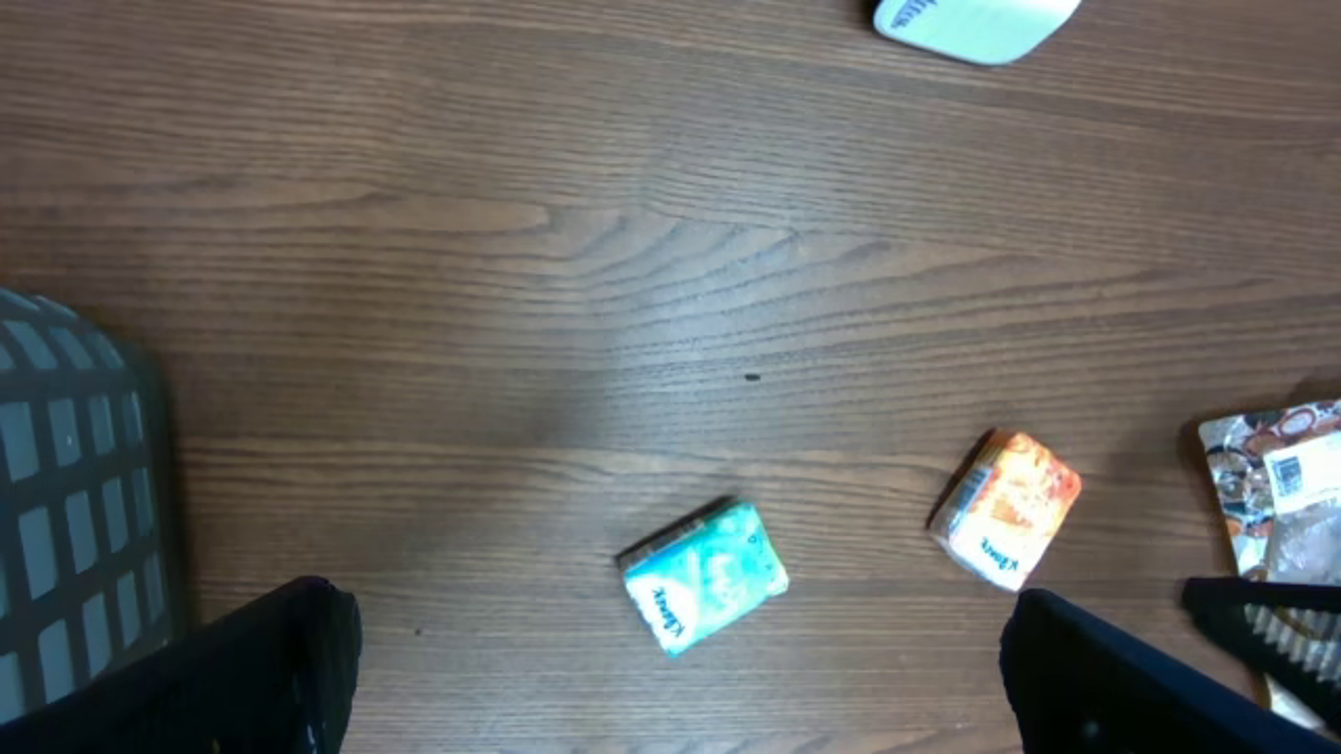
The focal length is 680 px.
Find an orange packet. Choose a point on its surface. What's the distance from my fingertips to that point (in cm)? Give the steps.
Where the fingertips would meet: pixel (668, 620), depth ≈ 9.5 cm
Orange packet: pixel (998, 520), depth ≈ 36.7 cm
Forward = object depth − fingertip depth = 36.7 − 9.5 = 27.2 cm
Right of the fingertips ≈ 17.6 cm
Down from the fingertips ≈ 4.3 cm
Total distance = √(forward² + right² + down²) = √(27.2² + 17.6² + 4.3²) = 32.7 cm
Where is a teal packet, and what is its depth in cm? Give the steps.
Location: (705, 572)
Opposite edges: (640, 609), (767, 540)
Size in the image = √((767 − 640)² + (609 − 540)²) = 145 px
Physical size ≈ 7.2 cm
Depth = focal length × physical size / size in the image = 680 × 7.2 / 145 = 33.8 cm
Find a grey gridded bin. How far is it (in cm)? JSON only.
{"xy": [91, 572], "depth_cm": 23.1}
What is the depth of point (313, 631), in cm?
8.8
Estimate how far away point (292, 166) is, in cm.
32.4
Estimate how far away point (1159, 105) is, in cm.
40.6
